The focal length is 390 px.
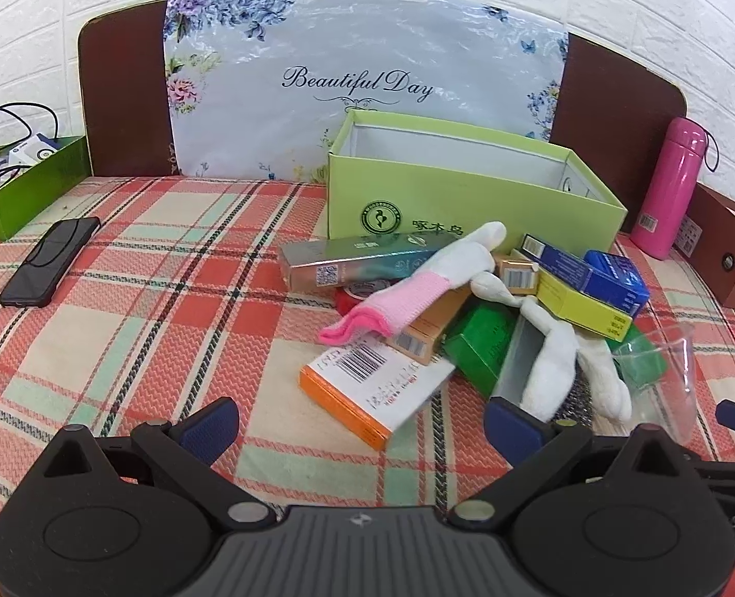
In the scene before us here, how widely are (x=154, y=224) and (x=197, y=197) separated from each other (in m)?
0.071

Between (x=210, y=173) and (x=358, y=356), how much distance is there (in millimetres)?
379

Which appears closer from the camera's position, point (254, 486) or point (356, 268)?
point (254, 486)

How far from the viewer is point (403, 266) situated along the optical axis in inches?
11.02

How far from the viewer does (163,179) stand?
45.1cm

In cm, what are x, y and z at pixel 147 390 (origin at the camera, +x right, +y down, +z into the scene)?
(-14.4, 6.0, 21.7)

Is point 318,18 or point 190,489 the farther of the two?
point 318,18

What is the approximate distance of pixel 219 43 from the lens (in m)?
0.357

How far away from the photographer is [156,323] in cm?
26.1

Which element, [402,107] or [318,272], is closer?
[318,272]

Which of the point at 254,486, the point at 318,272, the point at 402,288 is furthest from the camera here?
the point at 318,272

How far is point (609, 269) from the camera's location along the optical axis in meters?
0.288

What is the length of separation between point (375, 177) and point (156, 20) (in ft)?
1.213

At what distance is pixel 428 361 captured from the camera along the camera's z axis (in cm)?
23.0

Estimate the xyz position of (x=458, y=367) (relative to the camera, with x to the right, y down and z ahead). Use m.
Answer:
(0.058, 0.044, 0.237)

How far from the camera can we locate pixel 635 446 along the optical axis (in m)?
0.071

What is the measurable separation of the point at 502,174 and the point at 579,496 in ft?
1.471

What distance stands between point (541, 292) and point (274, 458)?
207 mm

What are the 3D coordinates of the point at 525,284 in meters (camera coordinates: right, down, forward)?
(0.114, -0.010, 0.260)

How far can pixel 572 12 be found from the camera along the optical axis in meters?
0.321

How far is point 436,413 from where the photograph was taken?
0.754 ft

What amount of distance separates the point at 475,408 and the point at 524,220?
0.177 meters

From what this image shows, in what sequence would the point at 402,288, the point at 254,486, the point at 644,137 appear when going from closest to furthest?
the point at 254,486 < the point at 402,288 < the point at 644,137
